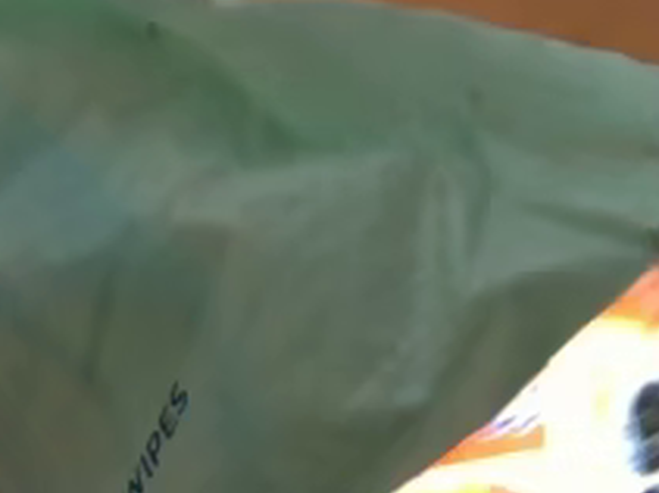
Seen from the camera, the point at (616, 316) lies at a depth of 27.7 centimetres.
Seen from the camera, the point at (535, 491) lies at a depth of 27.7 centimetres.
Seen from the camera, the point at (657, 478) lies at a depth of 28.0 centimetres.
